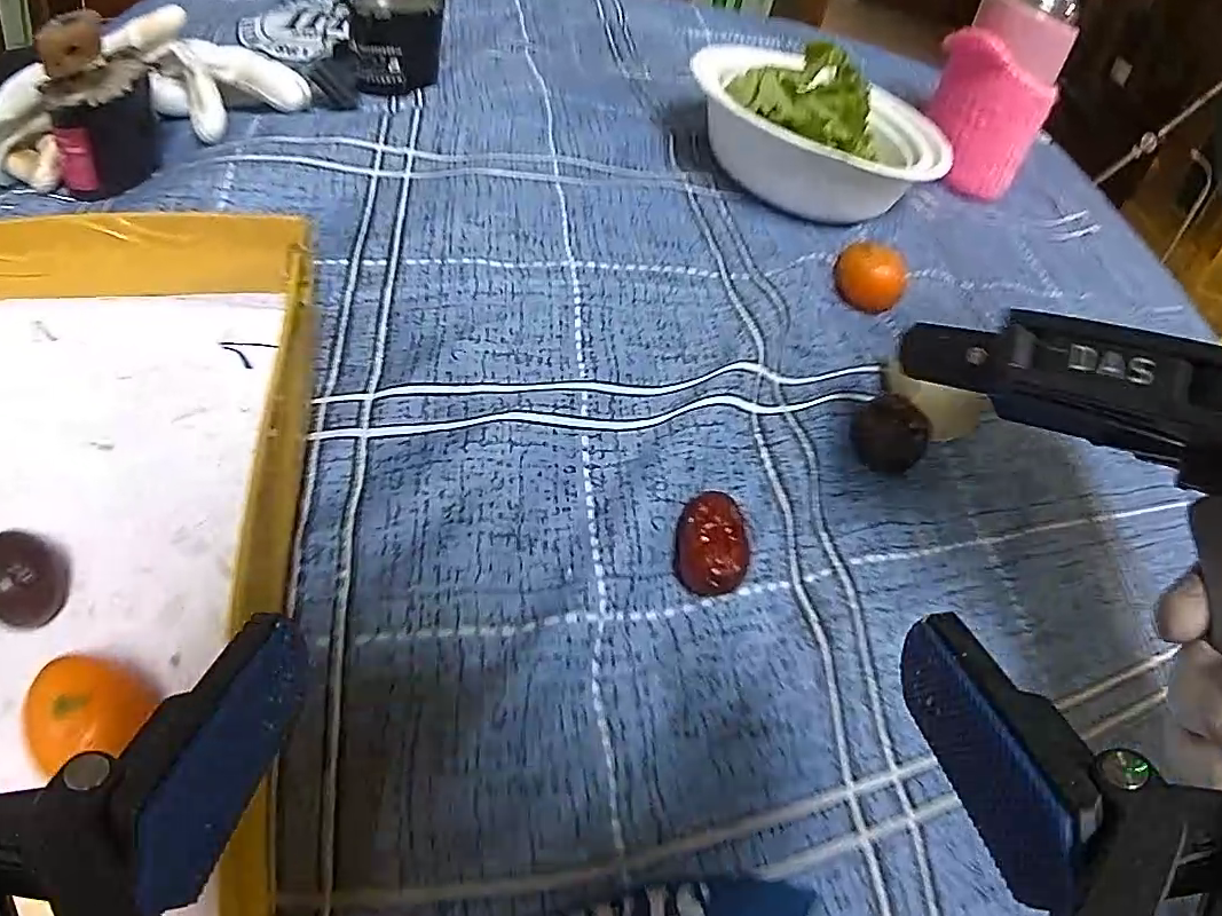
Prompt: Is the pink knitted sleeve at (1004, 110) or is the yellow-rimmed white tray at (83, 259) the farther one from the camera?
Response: The pink knitted sleeve.

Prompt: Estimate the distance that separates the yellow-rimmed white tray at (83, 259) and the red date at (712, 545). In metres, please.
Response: About 0.24 metres.

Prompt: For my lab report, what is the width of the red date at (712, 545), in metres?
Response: About 0.02 metres.

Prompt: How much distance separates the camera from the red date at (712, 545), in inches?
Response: About 8 inches.

